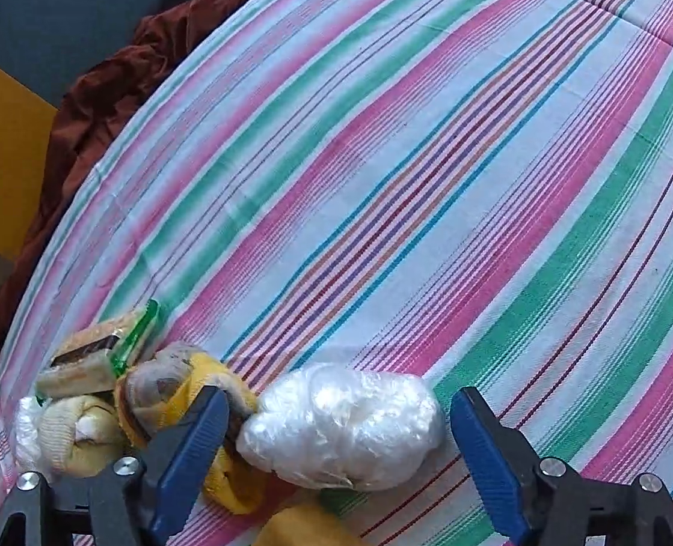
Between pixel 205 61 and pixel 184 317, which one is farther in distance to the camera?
pixel 205 61

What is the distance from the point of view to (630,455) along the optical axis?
87mm

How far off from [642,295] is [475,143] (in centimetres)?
9.6

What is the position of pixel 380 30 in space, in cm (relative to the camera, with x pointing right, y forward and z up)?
(2.8, 19.8, 15.5)

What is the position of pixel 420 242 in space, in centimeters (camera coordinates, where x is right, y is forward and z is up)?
(3.4, 14.7, 1.2)

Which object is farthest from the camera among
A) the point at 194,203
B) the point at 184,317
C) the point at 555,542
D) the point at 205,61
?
the point at 205,61

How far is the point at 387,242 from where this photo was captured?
0.153 meters

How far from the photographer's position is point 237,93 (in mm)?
229

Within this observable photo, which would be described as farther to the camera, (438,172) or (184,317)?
(184,317)

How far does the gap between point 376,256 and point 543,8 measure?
195mm

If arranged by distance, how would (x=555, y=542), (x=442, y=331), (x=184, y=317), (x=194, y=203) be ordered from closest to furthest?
1. (x=555, y=542)
2. (x=442, y=331)
3. (x=184, y=317)
4. (x=194, y=203)

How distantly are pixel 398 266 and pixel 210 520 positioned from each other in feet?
0.491

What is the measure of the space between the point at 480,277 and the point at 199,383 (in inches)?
4.26

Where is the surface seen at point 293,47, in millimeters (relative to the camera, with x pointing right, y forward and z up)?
(-30, 225, 160)

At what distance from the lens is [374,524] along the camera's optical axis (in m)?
0.117

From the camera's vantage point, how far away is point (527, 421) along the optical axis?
109mm

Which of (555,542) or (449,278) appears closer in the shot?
(555,542)

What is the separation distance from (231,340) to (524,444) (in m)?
0.135

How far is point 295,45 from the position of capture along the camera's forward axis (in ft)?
0.740

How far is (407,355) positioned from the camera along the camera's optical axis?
0.443ft

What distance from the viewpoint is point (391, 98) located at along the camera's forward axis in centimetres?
17.7

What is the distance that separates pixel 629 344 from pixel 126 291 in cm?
26.9

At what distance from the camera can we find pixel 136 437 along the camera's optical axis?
12.3 centimetres
